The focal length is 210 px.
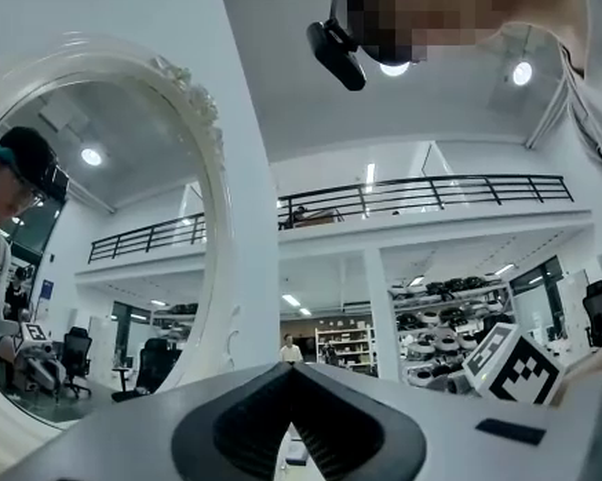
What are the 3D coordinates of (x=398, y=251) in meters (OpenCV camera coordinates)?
(1.556, 0.159, 3.163)

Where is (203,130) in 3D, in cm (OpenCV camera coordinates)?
(-23.3, -27.3, 45.0)

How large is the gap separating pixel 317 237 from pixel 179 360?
2956mm

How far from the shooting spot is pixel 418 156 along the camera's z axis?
440.3cm

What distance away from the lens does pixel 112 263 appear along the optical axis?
352.2cm

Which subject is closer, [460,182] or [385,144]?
[460,182]

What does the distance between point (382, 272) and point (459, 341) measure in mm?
1462

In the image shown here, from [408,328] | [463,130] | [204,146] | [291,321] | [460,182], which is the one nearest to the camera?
[204,146]

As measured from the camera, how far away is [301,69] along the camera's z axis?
10.689 ft

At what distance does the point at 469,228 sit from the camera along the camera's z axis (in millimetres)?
2871

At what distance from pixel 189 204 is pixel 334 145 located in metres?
3.412

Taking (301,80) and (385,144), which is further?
(385,144)

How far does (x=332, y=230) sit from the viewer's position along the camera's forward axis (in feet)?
10.411

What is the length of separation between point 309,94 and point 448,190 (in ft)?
10.310

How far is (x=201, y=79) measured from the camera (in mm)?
414

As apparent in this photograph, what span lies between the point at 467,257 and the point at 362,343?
334.7 centimetres

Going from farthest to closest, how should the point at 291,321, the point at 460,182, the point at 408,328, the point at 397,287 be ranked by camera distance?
the point at 291,321
the point at 460,182
the point at 397,287
the point at 408,328

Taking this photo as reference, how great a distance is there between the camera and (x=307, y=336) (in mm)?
5432

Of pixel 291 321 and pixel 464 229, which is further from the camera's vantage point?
pixel 291 321

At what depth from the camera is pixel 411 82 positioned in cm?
328.6

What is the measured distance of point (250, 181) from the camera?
2.579 feet

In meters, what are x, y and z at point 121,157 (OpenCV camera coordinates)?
(-3.991, -1.969, 3.654)

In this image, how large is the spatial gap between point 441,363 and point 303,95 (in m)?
4.974
